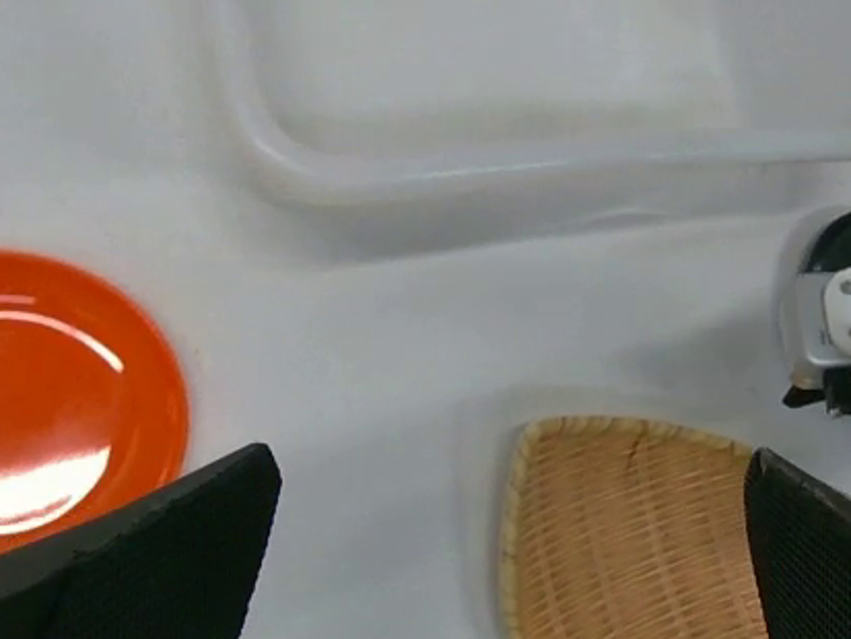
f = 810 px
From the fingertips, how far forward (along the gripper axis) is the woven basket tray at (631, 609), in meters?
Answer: 0.111 m
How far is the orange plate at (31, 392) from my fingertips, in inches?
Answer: 11.9 in
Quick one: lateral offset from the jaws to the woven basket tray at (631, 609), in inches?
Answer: 2.4 in right
